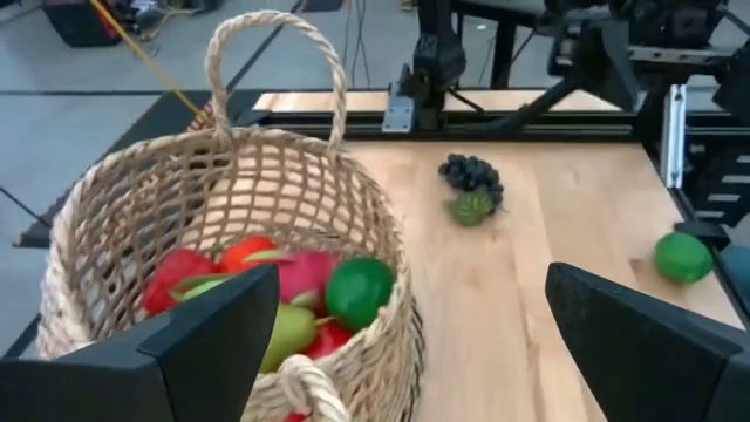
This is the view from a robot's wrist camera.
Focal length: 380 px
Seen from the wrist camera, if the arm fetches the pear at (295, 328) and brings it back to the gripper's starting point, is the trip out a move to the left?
yes
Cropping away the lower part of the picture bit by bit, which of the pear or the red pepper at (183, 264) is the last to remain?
the red pepper
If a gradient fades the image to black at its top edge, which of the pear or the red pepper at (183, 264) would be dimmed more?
the red pepper
